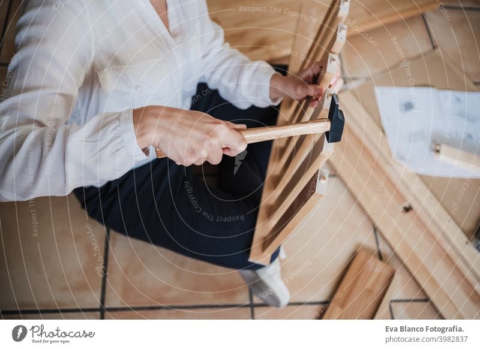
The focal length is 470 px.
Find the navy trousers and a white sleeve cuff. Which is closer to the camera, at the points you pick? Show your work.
Navy trousers: at (191, 199), depth ≈ 93.8 cm
White sleeve cuff: at (131, 137), depth ≈ 70.3 cm
Comparison: 70.3 < 93.8
Closer to the camera: white sleeve cuff
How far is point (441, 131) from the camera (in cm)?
108.3
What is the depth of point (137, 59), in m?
0.829
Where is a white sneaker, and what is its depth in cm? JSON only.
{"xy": [267, 284], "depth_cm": 103.9}
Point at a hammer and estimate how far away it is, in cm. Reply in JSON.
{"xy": [295, 128], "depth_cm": 74.4}
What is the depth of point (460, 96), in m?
1.111
